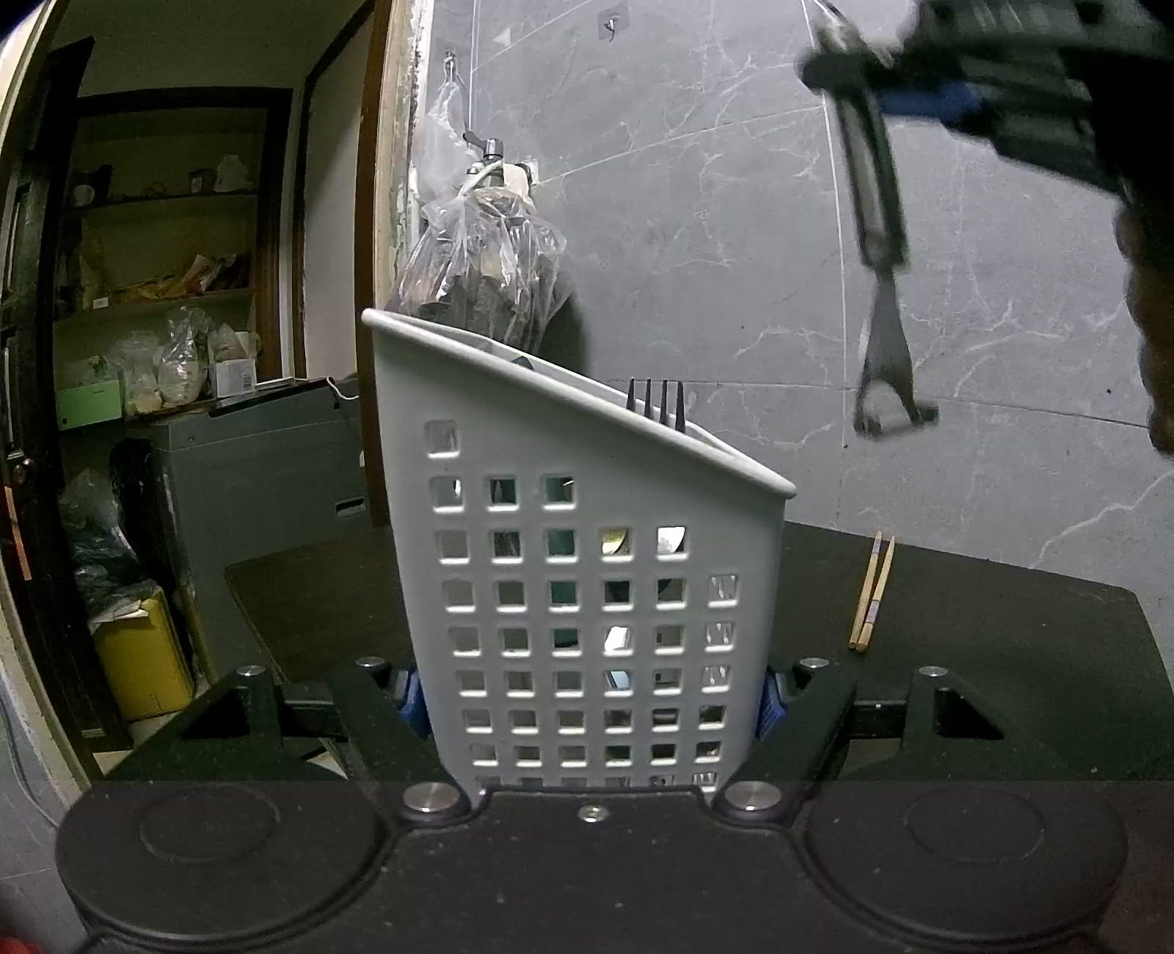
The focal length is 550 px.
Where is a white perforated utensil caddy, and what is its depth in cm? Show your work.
Location: (580, 588)
Edges: (396, 555), (781, 549)
Apparent size = √((781 − 396)² + (555 − 549)²) = 385 px
Physical size ≈ 6.8 cm
Depth = focal length × physical size ÷ apparent size = 550 × 6.8 ÷ 385 = 9.7 cm
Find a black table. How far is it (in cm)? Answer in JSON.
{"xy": [991, 646], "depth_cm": 27.5}
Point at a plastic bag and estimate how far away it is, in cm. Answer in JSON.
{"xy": [485, 257], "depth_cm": 56.4}
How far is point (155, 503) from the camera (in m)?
1.102
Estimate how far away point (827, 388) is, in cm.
50.1
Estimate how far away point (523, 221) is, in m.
0.589
